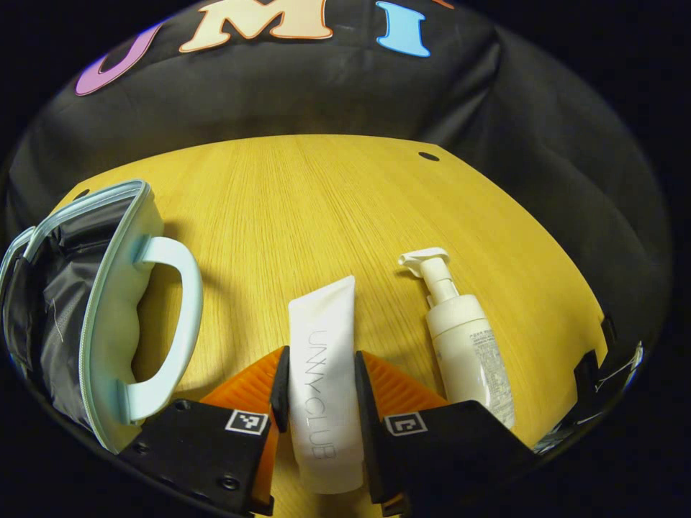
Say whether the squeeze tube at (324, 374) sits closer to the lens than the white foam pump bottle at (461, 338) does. yes
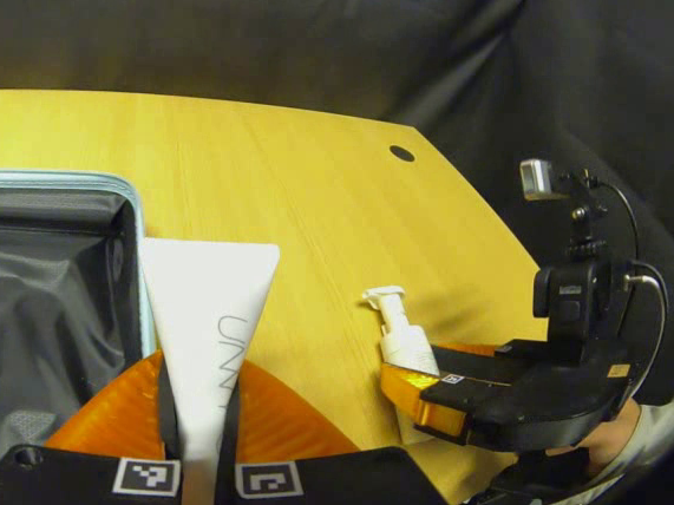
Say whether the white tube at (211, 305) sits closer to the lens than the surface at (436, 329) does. yes
